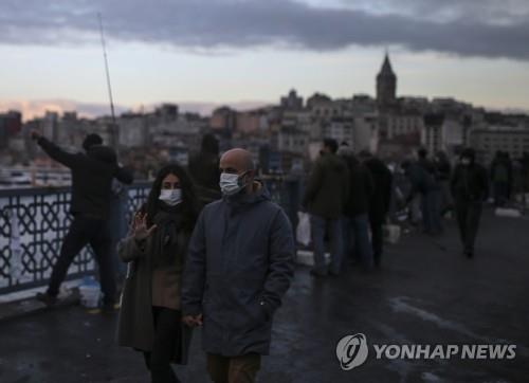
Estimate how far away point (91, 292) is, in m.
7.074
